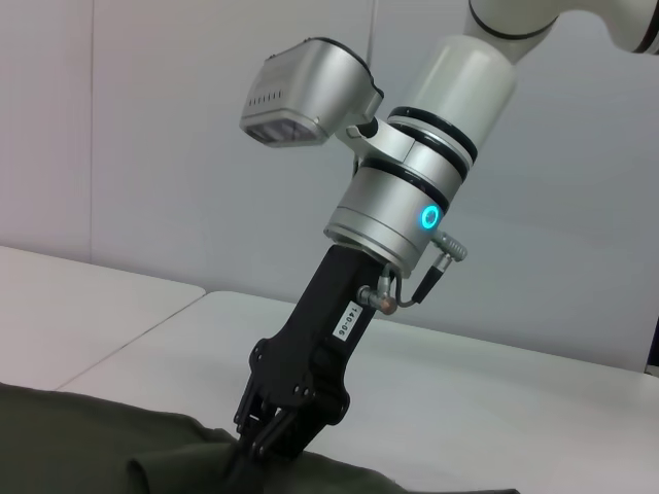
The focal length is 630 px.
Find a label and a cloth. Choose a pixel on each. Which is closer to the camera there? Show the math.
Label: at (346, 323), depth: about 40.6 cm
Cloth: at (67, 443), depth: about 49.6 cm
Compare the depths: 40.6 < 49.6
Closer to the camera: label
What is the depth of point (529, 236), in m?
0.787
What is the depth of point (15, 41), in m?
0.883
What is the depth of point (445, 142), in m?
0.399
